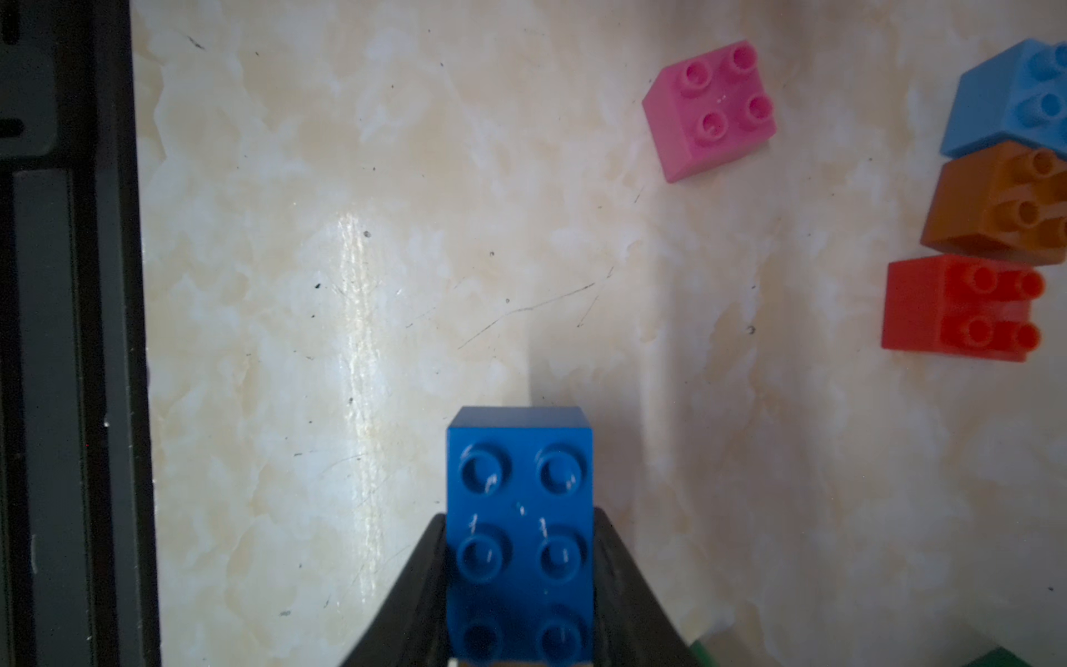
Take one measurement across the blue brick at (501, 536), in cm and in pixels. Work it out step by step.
True size ≈ 3.1 cm
Endpoints: (446, 536), (592, 536)
Size in pixels = 592 - 446 = 146 px
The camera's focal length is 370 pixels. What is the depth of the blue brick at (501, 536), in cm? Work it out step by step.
Depth = focal length · true size / size in pixels = 370 · 3.1 / 146 = 7.9 cm
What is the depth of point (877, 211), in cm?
14.6
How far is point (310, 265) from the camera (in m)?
0.14
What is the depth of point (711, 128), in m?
0.12
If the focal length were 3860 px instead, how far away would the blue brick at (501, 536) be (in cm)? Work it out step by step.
Depth = focal length · true size / size in pixels = 3860 · 3.1 / 146 = 82.0 cm
